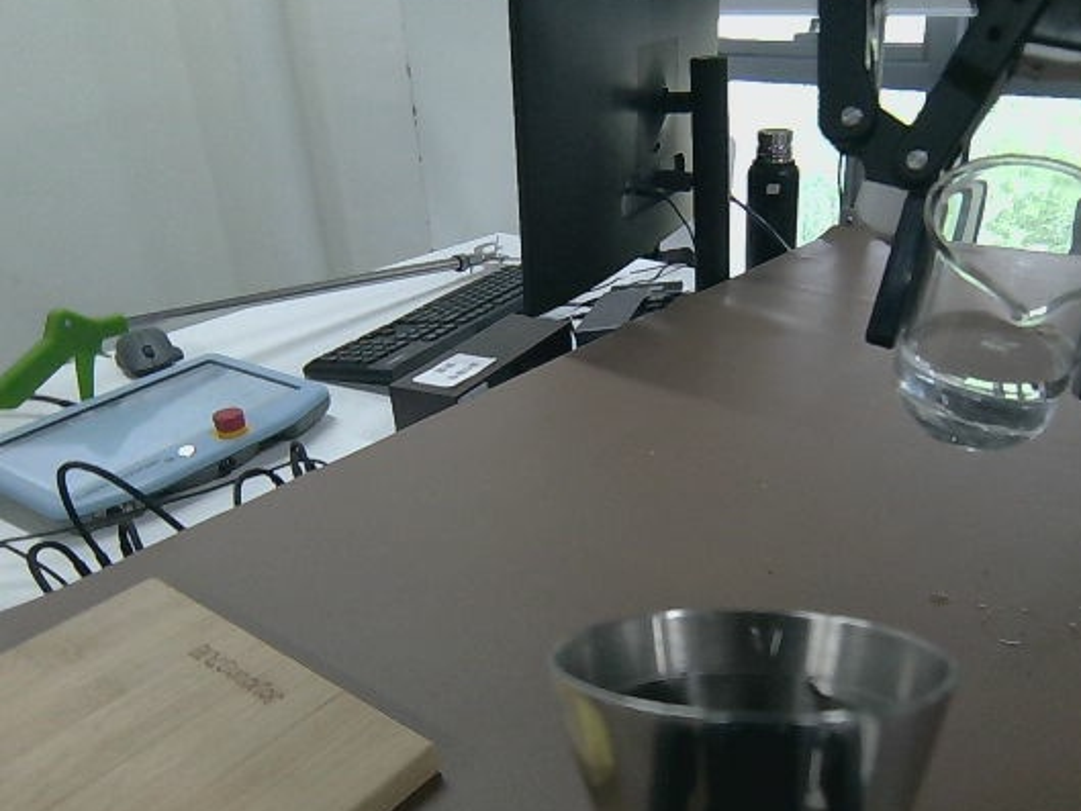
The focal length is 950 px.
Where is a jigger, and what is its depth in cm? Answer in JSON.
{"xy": [750, 746], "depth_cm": 9.0}
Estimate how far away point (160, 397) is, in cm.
102.3
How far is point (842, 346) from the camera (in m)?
0.894
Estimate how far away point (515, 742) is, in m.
0.449
